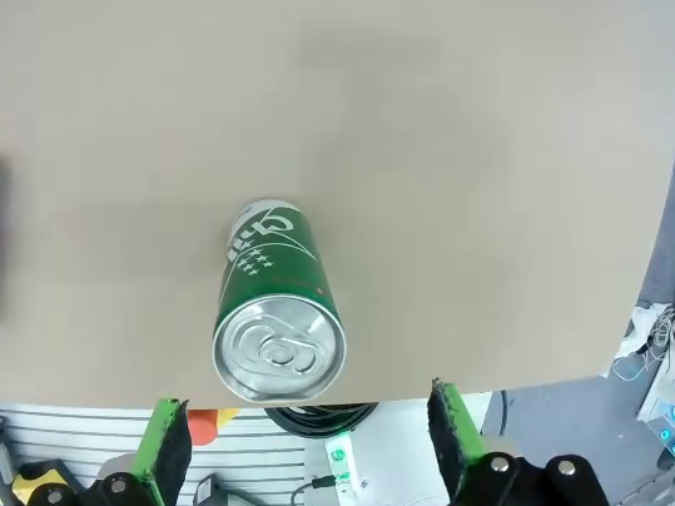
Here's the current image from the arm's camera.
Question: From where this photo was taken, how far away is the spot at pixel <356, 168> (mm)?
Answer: Roughly 284 mm.

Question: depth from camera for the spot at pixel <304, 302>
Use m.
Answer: Roughly 0.163 m.

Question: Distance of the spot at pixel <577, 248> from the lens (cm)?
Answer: Roughly 33.7 cm.

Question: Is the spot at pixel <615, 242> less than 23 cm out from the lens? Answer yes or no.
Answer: No.

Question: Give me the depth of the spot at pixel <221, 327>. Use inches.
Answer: Roughly 6.3 in.

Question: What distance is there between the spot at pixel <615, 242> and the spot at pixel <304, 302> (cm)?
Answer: Roughly 31.2 cm.

